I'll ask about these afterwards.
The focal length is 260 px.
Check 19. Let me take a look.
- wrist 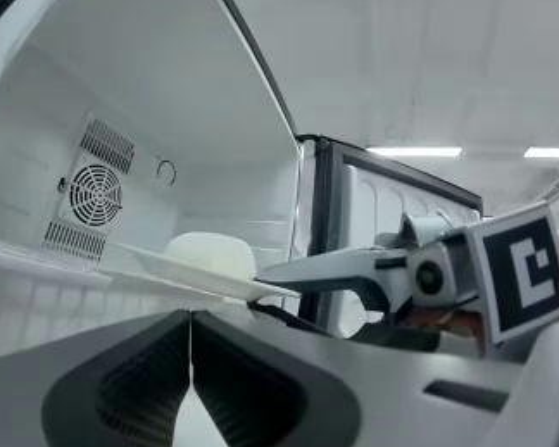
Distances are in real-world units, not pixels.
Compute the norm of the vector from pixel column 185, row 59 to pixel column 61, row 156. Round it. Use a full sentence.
The direct distance between pixel column 185, row 59 and pixel column 61, row 156 works out to 18 cm.
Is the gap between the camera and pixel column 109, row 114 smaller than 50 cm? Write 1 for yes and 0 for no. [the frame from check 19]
1
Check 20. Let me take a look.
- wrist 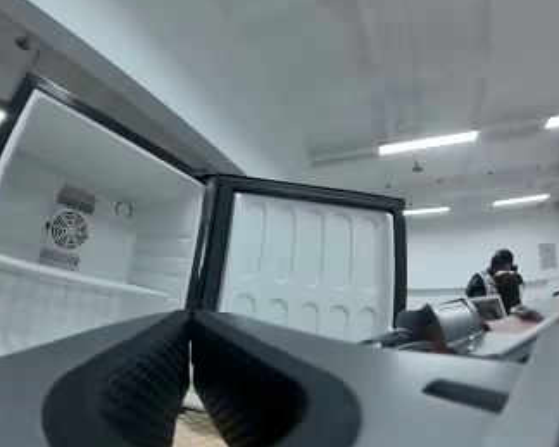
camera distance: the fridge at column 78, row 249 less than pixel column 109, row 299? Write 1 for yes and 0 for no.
1
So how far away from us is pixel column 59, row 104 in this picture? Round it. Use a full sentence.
The depth of pixel column 59, row 104 is 25 cm.
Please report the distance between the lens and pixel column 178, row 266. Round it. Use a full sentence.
From where the picture was taken, pixel column 178, row 266 is about 49 cm away.
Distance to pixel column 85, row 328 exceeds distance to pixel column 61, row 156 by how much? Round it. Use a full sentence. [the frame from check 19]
The difference in camera distance, pixel column 85, row 328 minus pixel column 61, row 156, is 5 cm.
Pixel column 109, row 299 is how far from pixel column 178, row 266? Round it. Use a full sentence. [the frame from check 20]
Measured in 3D, the distance from pixel column 178, row 266 to pixel column 109, row 299 is 21 cm.
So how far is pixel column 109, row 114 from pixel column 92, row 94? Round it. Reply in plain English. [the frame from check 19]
Straight-line distance, pixel column 109, row 114 to pixel column 92, row 94: 4 cm.
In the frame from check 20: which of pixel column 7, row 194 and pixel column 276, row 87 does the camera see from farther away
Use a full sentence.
Between pixel column 7, row 194 and pixel column 276, row 87, the more distant from the lens is pixel column 276, row 87.
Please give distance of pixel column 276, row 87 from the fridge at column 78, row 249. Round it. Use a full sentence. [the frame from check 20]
The Euclidean distance from pixel column 276, row 87 to the fridge at column 78, row 249 measures 337 cm.
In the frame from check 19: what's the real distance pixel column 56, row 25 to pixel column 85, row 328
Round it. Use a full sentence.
The actual distance between pixel column 56, row 25 and pixel column 85, row 328 is close to 37 cm.
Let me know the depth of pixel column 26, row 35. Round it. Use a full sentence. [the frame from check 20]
Pixel column 26, row 35 appears at a camera distance of 128 cm.
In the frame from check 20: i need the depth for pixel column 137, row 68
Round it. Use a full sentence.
The distance between the lens and pixel column 137, row 68 is 131 cm.
